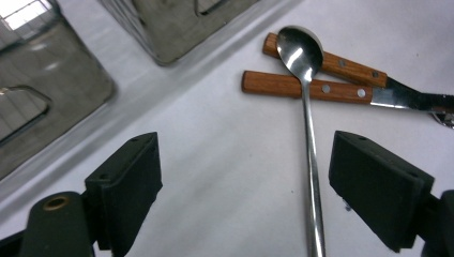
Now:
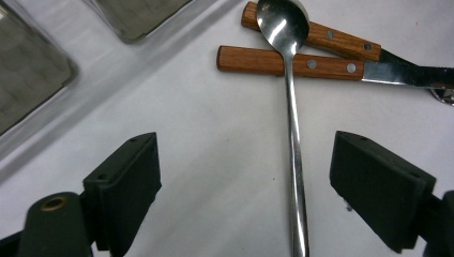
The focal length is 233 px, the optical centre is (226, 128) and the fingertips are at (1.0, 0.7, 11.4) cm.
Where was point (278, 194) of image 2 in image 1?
[297, 206]
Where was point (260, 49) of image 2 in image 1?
[280, 75]
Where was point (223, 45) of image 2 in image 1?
[247, 70]
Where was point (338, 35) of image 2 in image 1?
[349, 64]
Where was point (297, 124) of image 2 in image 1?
[314, 142]
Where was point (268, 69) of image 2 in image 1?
[287, 92]
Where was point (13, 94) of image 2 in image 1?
[61, 110]
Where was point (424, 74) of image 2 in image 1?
[426, 100]
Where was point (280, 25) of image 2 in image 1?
[296, 53]
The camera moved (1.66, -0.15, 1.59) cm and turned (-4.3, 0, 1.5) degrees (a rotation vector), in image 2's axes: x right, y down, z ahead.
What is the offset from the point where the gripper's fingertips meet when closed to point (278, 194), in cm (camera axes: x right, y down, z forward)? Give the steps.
Match in image 1: (297, 206)
Lens distortion: small
Corrected for the turn = (297, 206) rotated by (4.3, 0, -1.5) degrees = (297, 185)
Parallax in x = 297 - 278 = 19 px
Pixels from centre = 297 - 226 = 71 px
Depth = (focal length · move right - pixels from centre · move ahead) / parallax = (233 · 1.66 - 71 · 1.59) / 19 = (386.78 - 112.89) / 19 = 273.89 / 19 = 14.4 cm
Right of the camera = (x - centre x) · depth / focal length = (278 - 226) · 14.4 / 233 = 3.2 cm
Down from the camera = (y - centre y) · depth / focal length = (194 - 128) · 14.4 / 233 = 4.1 cm
Offset = (right, down, depth) - fingertips = (3.2, 4.1, 14.4) - (1.0, 0.7, 11.4) = (2.2, 3.4, 3.0) cm
Would closing now pinch that exact spot? no
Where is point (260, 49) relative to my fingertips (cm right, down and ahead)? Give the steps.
Match in image 1: (280, 75)
Lens distortion: small
Corrected for the turn = (280, 75) rotated by (4.3, 0, -1.5) degrees = (279, 55)
Parallax in x = 279 - 260 = 19 px
Pixels from centre = 279 - 226 = 53 px
Depth = (focal length · move right - pixels from centre · move ahead) / parallax = (233 · 1.66 - 53 · 1.59) / 19 = (386.78 - 84.27) / 19 = 302.51 / 19 = 15.9 cm
Right of the camera = (x - centre x) · depth / focal length = (260 - 226) · 15.9 / 233 = 2.3 cm
Down from the camera = (y - centre y) · depth / focal length = (49 - 128) · 15.9 / 233 = -5.4 cm
Offset = (right, down, depth) - fingertips = (2.3, -5.4, 15.9) - (1.0, 0.7, 11.4) = (1.3, -6.1, 4.5) cm
Would closing now pinch that exact spot? no
